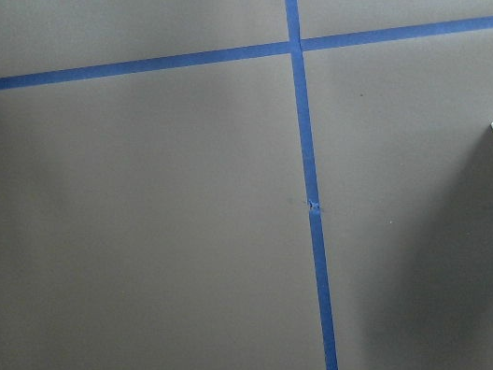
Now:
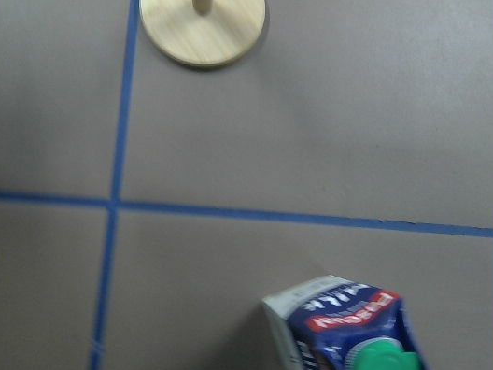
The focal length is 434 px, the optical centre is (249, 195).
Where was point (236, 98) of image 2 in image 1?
out of view
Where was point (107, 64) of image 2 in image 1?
out of view
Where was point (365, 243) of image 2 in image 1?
out of view
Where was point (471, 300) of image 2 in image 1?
out of view
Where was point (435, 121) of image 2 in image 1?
out of view
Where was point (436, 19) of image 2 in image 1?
out of view
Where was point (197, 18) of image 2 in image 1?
out of view
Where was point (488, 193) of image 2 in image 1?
out of view
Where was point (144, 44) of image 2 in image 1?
out of view
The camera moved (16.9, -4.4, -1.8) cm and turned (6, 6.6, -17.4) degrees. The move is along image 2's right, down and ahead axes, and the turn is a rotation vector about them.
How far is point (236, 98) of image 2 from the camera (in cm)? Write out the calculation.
Match in image 1: out of view, so can't triangulate
Depth by eye ≈ 40.6 cm
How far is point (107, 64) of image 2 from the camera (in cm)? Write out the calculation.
Match in image 1: out of view, so can't triangulate
Depth by eye ≈ 39.7 cm
